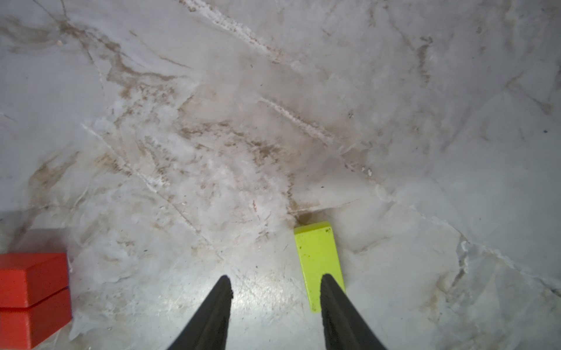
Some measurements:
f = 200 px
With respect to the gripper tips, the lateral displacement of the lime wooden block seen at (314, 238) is 3.1 centimetres right.
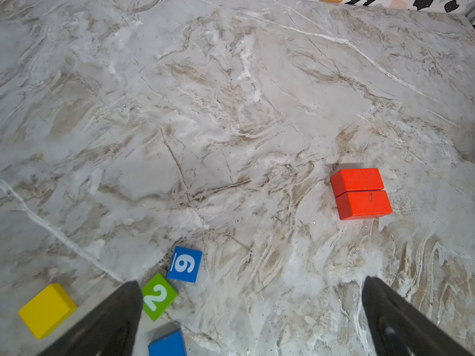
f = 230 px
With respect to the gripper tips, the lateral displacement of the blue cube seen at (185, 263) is 7.0 centimetres left.
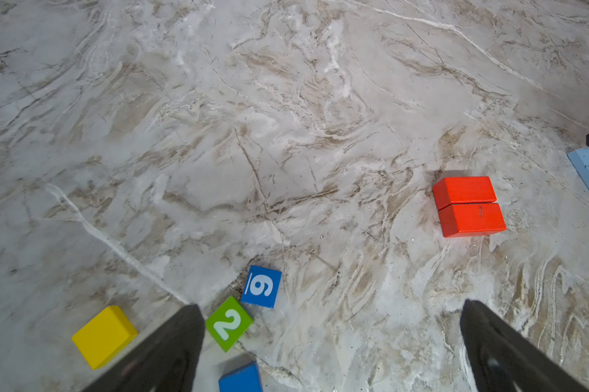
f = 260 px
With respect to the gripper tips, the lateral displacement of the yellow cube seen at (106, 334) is 17.9 centimetres left.
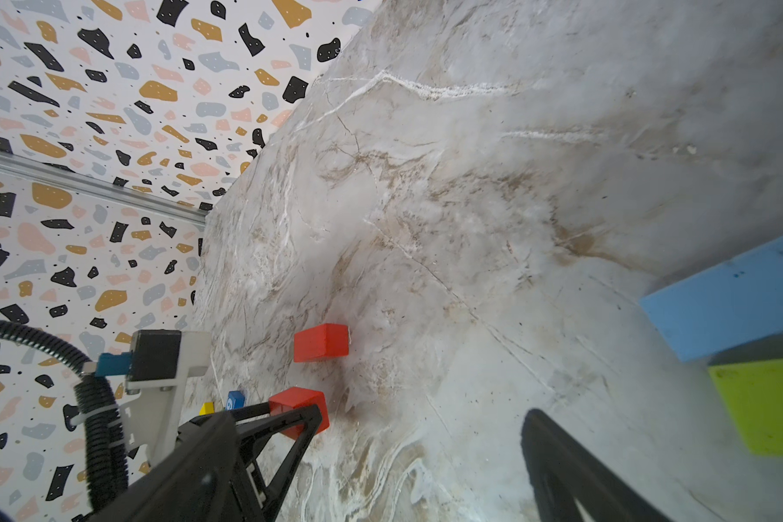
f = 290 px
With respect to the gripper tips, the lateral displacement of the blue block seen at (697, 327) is 13.8 centimetres right.
